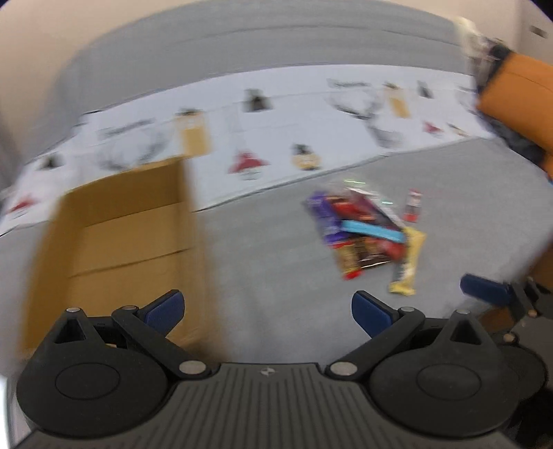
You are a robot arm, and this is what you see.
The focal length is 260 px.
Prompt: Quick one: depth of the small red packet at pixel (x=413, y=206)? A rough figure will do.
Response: Roughly 481 mm

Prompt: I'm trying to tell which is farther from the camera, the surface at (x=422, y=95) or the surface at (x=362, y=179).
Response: The surface at (x=422, y=95)

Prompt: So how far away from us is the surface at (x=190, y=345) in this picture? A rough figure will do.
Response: Roughly 228 mm

